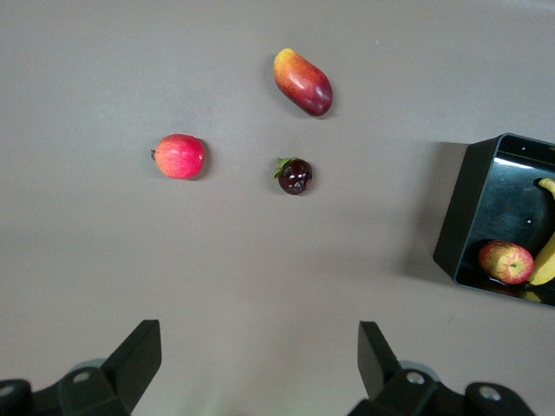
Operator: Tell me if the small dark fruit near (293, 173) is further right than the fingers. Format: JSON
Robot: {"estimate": true}
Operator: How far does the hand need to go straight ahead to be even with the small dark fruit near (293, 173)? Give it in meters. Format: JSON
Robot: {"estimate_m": 0.398}
